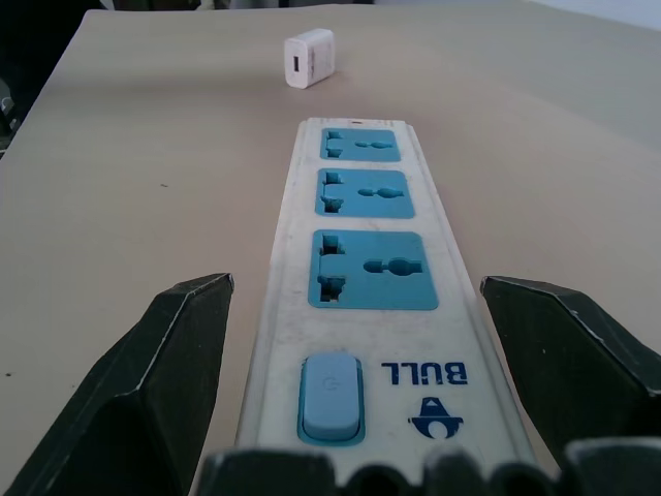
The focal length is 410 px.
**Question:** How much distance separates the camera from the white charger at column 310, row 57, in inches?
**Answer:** 11.7 inches

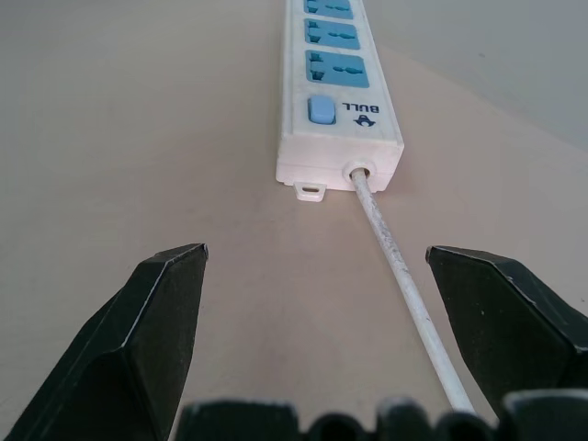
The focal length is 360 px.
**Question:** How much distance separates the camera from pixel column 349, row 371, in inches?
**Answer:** 5.8 inches

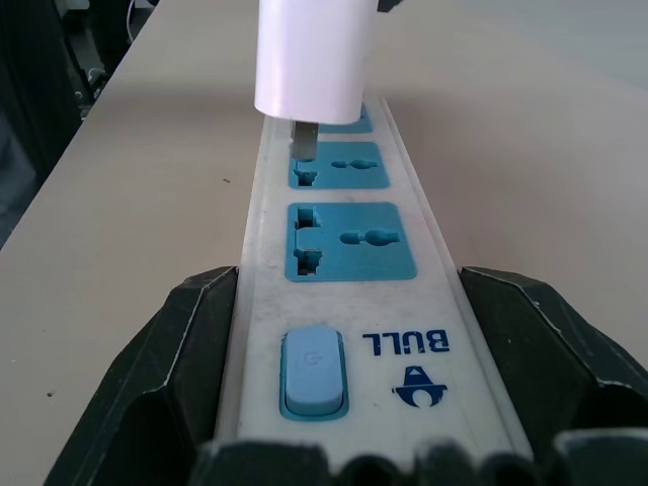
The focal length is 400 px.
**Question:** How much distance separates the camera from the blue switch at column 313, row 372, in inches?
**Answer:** 2.9 inches

